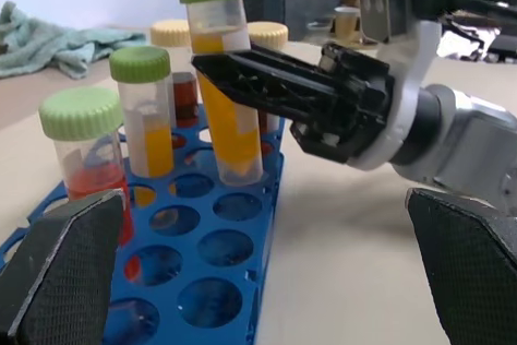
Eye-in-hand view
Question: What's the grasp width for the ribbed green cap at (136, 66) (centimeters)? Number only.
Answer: 3.3

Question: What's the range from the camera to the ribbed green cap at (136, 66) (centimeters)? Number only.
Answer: 23.5

